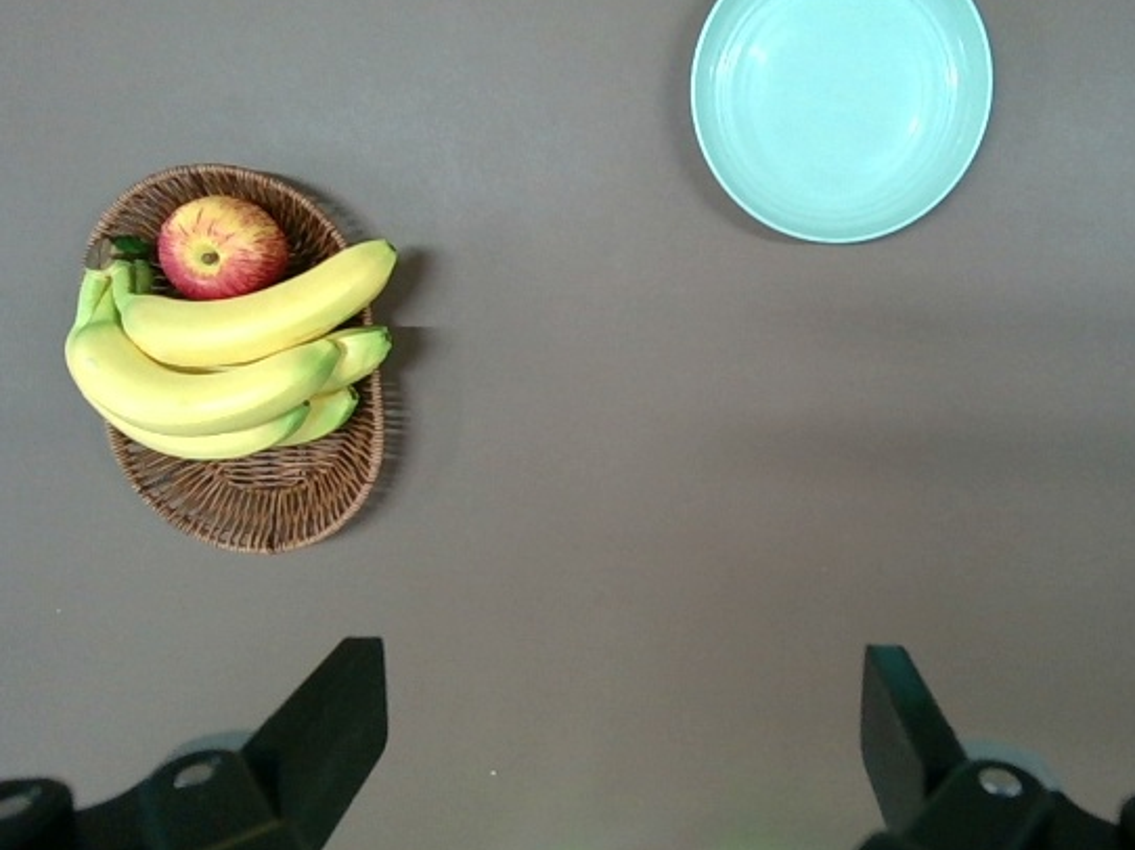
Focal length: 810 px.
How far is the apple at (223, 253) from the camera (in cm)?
52.1
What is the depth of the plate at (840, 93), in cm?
53.4
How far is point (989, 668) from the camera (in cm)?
64.1
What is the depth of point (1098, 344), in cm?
58.9
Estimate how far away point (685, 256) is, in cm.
58.1
